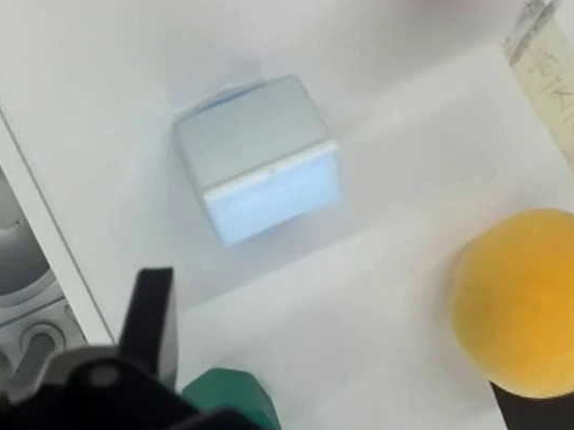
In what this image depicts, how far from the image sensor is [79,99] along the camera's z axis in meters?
0.296

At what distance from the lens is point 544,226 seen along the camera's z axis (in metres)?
0.278

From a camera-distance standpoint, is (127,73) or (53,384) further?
(127,73)

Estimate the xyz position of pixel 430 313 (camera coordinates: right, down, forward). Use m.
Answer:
(0.058, 0.040, 0.326)

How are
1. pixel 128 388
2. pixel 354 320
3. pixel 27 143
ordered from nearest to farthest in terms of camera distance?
pixel 128 388, pixel 27 143, pixel 354 320

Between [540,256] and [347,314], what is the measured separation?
8.5cm

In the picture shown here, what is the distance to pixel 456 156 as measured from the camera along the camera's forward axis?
12.44 inches

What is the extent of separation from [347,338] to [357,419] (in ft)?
0.117

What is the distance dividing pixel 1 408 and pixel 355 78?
0.742 feet

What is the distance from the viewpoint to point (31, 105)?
0.294 meters

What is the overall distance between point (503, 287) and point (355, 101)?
92 millimetres

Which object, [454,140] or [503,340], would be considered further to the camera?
[454,140]

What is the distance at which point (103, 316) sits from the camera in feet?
1.016

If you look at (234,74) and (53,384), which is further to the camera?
(234,74)

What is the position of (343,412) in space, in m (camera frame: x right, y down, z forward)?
(0.023, 0.082, 0.328)

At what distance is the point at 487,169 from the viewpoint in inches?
12.52

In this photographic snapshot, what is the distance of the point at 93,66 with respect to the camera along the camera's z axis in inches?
11.60

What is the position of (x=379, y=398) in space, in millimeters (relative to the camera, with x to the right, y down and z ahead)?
(38, 77, 329)

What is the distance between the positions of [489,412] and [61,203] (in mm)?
198

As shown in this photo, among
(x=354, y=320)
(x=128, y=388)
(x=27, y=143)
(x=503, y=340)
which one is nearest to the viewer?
(x=128, y=388)

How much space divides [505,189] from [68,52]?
18.0 cm

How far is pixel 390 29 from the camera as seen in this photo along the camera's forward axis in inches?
12.05

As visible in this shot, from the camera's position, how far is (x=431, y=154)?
315mm
